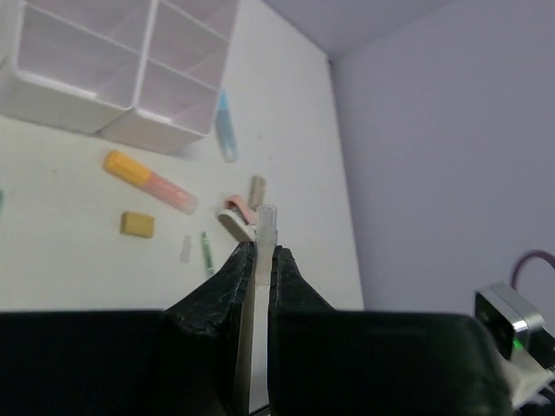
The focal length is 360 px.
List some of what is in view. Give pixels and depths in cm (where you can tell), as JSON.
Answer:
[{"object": "clear pen", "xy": [264, 221]}, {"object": "containers", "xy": [47, 108], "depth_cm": 30.9}]

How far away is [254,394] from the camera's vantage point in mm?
107

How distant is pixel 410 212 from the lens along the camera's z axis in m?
0.761

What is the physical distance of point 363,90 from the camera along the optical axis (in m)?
0.855

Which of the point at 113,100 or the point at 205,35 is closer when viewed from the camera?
the point at 113,100

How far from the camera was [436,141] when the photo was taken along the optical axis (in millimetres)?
743

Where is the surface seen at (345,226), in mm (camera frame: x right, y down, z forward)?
(151, 40, 807)

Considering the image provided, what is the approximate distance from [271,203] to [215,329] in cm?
54.3

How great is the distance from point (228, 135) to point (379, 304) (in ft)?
1.606

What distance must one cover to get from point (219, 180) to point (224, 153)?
0.152 ft

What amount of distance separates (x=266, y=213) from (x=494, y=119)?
706 millimetres

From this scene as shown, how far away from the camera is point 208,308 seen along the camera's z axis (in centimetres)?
8.2

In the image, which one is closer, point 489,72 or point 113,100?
point 113,100

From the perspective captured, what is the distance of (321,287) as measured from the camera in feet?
2.192

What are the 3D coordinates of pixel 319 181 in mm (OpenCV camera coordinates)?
(88, -55, 761)

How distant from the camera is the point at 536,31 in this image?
656 mm

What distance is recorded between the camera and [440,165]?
0.733 m

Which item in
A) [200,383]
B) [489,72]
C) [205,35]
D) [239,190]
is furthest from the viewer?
[489,72]
